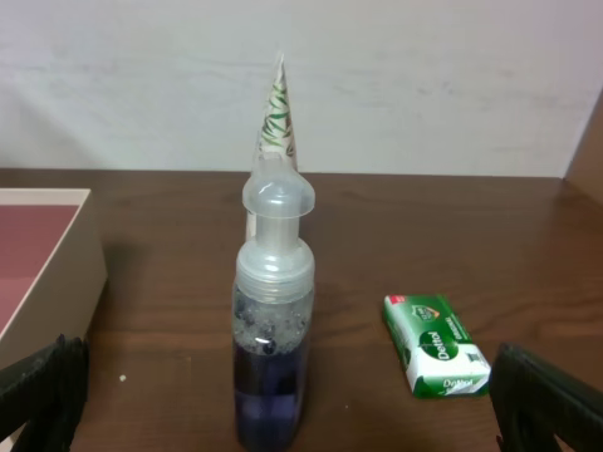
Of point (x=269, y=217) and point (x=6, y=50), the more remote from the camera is point (x=6, y=50).
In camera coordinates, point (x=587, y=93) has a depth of 62 cm.
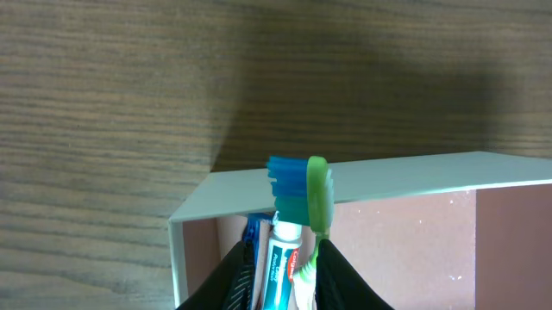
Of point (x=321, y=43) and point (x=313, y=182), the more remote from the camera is point (x=321, y=43).
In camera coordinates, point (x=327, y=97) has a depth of 19 cm.
